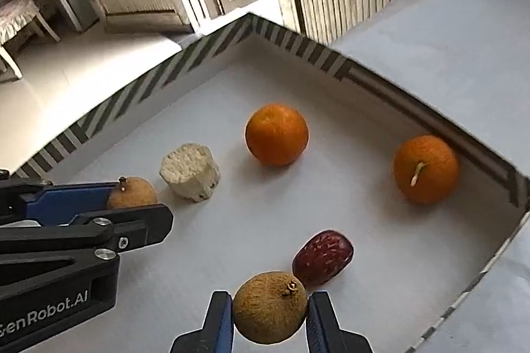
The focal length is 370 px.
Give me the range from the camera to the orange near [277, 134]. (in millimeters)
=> It's about 186 mm away.
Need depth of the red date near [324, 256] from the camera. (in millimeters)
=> It's about 154 mm away.
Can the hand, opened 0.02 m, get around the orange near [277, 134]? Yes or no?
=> no
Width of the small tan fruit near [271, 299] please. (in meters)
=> It's about 0.023 m across.
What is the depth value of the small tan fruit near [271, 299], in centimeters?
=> About 11.2 cm from the camera.
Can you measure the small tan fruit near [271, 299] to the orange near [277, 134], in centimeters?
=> About 10.0 cm apart.
